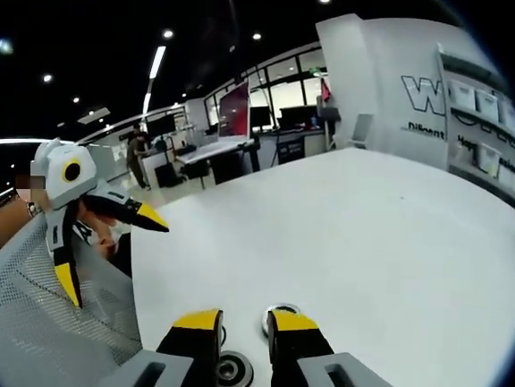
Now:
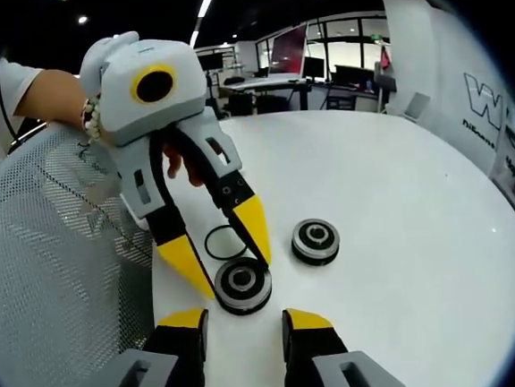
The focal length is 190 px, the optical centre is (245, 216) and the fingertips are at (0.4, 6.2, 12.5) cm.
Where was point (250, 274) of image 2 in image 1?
[233, 365]
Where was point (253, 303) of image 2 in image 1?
[240, 386]
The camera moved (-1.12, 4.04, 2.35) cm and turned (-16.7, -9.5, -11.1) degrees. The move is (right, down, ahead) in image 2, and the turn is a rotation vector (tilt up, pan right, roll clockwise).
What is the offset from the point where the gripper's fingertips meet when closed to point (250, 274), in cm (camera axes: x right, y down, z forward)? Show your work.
In image 1: (233, 365)
Lens distortion: too large to triangulate
Depth ≈ 13.3 cm
Right of the camera = (x - centre x) × depth / focal length = (250 - 245) × 13.3 / 190 = 0.3 cm
Down from the camera = (y - centre y) × depth / focal length = (274 - 216) × 13.3 / 190 = 4.1 cm
Offset = (right, down, depth) - fingertips = (0.3, 4.1, 13.3) - (0.4, 6.2, 12.5) = (-0.1, -2.1, 0.8) cm
Is that point where the fingertips would close? no
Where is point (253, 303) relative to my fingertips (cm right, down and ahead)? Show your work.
In image 1: (240, 386)
Lens distortion: too large to triangulate
Depth ≈ 12.0 cm
Right of the camera ≈ 0.5 cm
Down from the camera ≈ 5.9 cm
Offset = (right, down, depth) - fingertips = (0.5, 5.9, 12.0) - (0.4, 6.2, 12.5) = (0.1, -0.3, -0.5) cm
Is that point where the fingertips would close? yes
